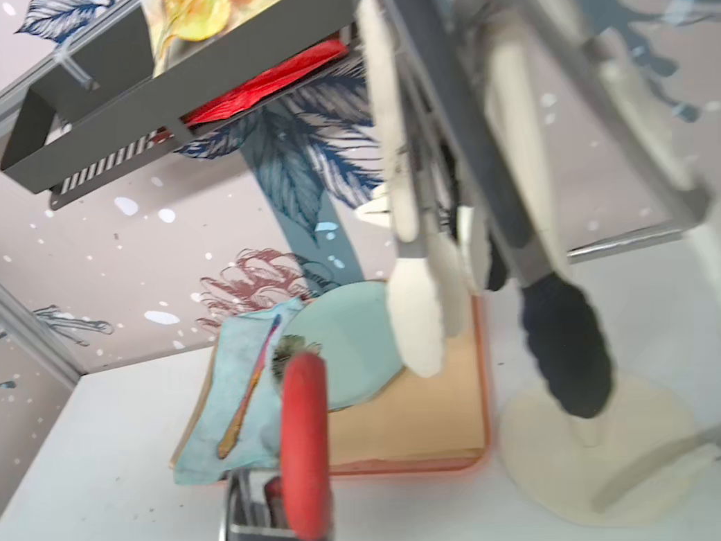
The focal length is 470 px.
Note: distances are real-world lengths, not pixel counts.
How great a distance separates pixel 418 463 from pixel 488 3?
1.214 ft

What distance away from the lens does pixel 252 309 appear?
2.414 ft

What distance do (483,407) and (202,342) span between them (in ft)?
1.669

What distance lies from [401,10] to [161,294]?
65.5 cm

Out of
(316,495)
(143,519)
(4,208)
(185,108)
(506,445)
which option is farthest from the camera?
(4,208)

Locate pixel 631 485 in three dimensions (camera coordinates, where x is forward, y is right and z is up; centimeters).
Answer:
(39.1, 20.2, -15.6)

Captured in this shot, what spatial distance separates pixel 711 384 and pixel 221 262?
0.566 meters

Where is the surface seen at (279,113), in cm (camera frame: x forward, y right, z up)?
(56.5, -10.1, 17.4)

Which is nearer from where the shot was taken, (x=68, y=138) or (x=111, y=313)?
(x=68, y=138)

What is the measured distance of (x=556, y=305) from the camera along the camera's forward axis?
240 millimetres

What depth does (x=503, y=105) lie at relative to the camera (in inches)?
9.72

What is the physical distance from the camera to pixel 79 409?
29.25 inches

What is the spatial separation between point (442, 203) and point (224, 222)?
434 millimetres

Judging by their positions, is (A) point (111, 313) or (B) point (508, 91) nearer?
(B) point (508, 91)

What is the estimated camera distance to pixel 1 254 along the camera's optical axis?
69.7 cm

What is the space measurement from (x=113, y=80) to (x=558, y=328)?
0.476 m

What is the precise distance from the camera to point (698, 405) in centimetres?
42.2

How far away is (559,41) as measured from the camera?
0.187 metres

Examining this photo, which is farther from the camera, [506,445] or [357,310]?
[357,310]

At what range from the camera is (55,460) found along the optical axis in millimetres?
666

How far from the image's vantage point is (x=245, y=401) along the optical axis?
59.2 cm

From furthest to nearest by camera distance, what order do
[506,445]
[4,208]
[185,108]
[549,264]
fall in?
[4,208], [506,445], [185,108], [549,264]

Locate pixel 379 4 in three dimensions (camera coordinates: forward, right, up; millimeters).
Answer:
(210, 6, 103)
